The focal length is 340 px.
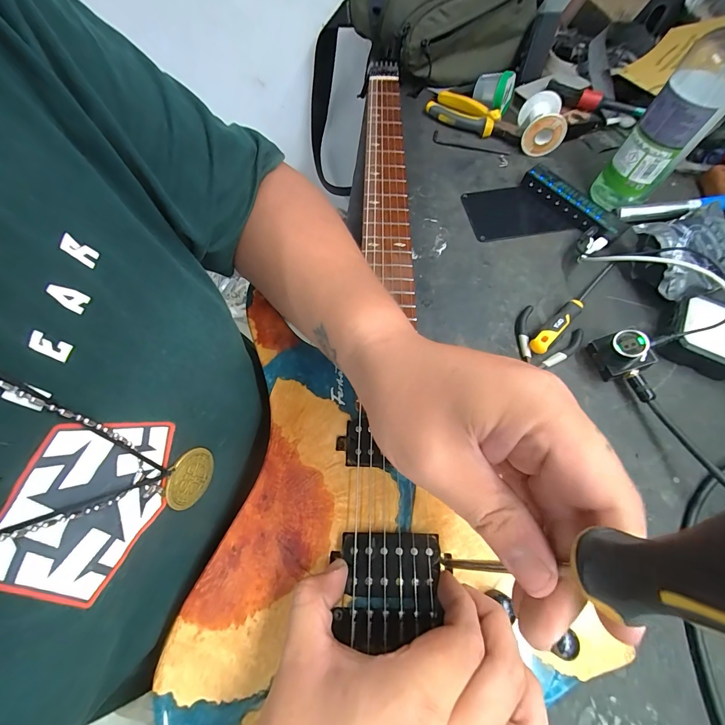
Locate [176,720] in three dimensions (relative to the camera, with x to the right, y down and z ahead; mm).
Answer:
(-114, 219, 206)

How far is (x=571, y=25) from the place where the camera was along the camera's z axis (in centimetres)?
52.7

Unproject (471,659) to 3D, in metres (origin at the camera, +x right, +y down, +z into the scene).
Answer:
(0.055, 0.150, 0.171)

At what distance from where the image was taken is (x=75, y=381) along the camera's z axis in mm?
160

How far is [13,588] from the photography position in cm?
15.0

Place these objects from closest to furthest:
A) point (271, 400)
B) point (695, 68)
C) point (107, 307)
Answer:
point (107, 307) → point (271, 400) → point (695, 68)

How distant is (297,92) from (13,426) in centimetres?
81.7

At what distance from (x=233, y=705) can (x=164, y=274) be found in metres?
0.271

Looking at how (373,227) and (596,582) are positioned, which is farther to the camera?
(373,227)

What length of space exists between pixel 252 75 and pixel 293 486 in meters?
0.830

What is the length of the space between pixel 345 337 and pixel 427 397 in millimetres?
74

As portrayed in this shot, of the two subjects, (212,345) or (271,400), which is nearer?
(212,345)

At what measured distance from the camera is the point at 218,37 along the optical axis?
65.1cm

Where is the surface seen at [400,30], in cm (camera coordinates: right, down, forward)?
(5.4, -46.3, 47.0)

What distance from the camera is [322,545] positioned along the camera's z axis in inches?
9.64

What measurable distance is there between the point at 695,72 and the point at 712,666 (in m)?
0.522

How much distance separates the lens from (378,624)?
0.722ft

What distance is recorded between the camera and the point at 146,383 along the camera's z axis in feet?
0.637

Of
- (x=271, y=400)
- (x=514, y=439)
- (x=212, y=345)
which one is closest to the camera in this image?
(x=514, y=439)

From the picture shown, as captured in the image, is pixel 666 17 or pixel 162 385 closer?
pixel 162 385

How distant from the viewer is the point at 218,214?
0.837 feet

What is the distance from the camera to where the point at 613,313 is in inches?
14.77

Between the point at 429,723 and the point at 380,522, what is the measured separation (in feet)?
0.360
